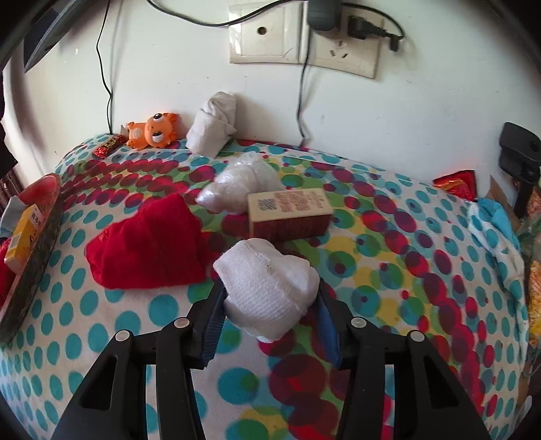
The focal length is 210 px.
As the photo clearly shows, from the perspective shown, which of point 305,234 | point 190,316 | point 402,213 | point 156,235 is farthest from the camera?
point 402,213

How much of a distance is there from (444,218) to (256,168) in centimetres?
22.8

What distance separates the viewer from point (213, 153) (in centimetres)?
24.9

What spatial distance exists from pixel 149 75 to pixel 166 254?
0.258m

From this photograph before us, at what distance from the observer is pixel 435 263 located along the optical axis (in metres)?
0.148

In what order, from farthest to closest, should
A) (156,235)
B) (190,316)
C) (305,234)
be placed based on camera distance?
(305,234), (156,235), (190,316)

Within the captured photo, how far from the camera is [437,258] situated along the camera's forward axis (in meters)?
0.151

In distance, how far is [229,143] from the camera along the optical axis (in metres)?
0.268

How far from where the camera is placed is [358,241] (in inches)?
6.47

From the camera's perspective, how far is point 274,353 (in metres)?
0.108

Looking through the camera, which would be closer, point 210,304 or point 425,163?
point 210,304

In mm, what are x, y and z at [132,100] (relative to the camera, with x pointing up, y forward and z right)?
(193, 214, -205)

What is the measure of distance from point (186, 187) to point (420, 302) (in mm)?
244

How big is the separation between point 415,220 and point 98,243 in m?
0.278

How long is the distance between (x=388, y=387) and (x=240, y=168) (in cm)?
19.8

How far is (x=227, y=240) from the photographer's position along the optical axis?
162 mm

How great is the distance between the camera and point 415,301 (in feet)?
0.415

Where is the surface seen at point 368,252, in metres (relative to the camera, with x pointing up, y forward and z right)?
(-0.019, 0.157, 0.081)

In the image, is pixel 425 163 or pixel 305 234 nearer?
pixel 305 234

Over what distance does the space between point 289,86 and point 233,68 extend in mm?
72

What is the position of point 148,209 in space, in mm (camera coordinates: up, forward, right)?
(12, 110, -73)

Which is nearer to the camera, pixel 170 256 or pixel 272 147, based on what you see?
pixel 170 256

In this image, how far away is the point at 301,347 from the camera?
11.0 cm
